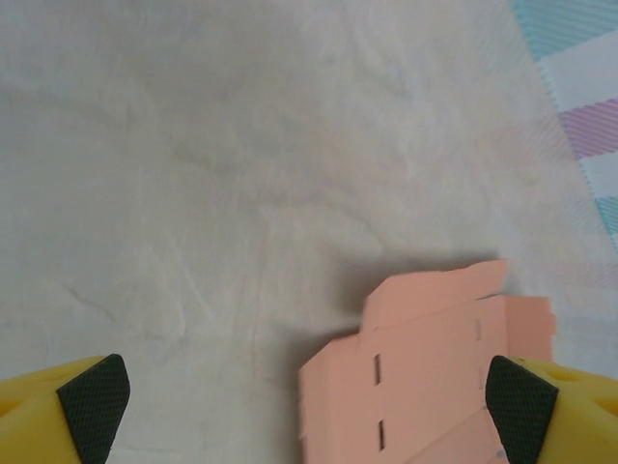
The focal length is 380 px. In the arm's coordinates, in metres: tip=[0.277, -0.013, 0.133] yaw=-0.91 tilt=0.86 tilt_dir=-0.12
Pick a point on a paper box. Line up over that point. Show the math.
Paper box: at (435, 367)
Where the gripper would land: (156, 328)
Gap right in the picture ≈ 0.219 m
Gap up in the picture ≈ -0.050 m
Picture right, in the arm's axes = (cos(yaw), sin(yaw)) = (cos(-0.91), sin(-0.91)) = (0.614, -0.790)
Picture up, in the arm's axes = (-sin(yaw), cos(yaw)) = (0.790, 0.614)
Move = gap right × picture right + gap up × picture up = 0.219 × (0.614, -0.790) + (-0.050) × (0.790, 0.614) = (0.095, -0.204) m
Target = tip + move = (0.277, -0.013) + (0.095, -0.204) = (0.372, -0.217) m
Length of the move = √(0.095² + (-0.204)²) = 0.225 m
Already lined up (within 0.02 m)? 0.225 ≥ 0.02, so no
